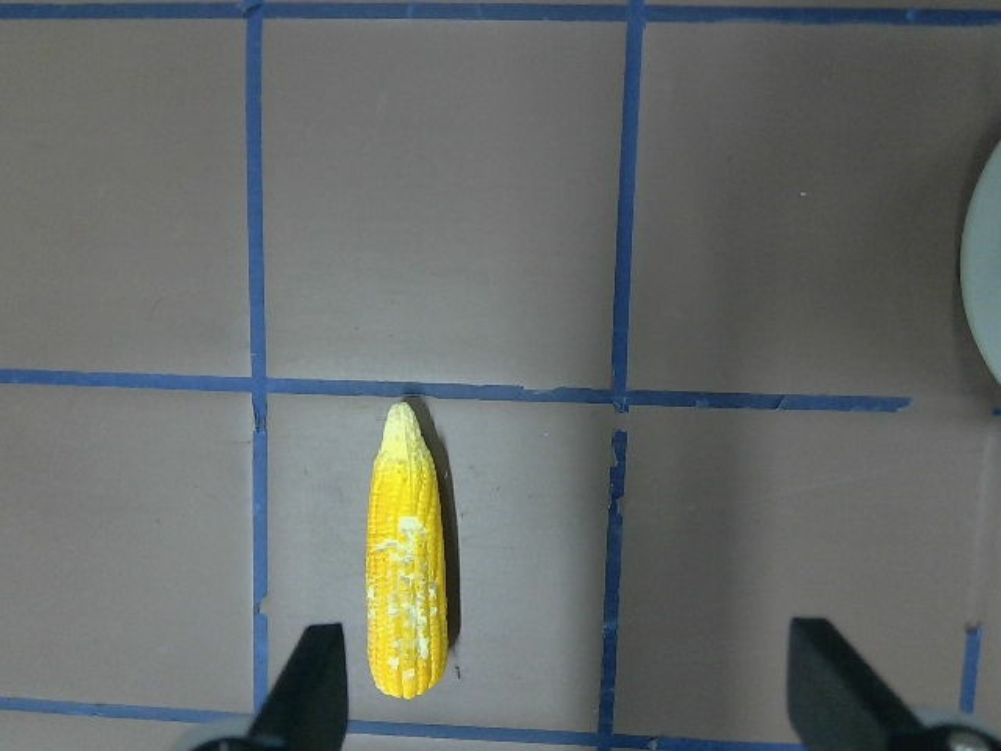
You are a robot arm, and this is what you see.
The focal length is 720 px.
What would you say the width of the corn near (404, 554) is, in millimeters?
A grasp on the corn near (404, 554) requires a jaw opening of about 49mm.
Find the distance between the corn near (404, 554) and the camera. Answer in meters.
Seen from the camera, the corn near (404, 554) lies at a depth of 0.455m.
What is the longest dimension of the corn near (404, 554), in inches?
The maximum extent of the corn near (404, 554) is roughly 7.4in.
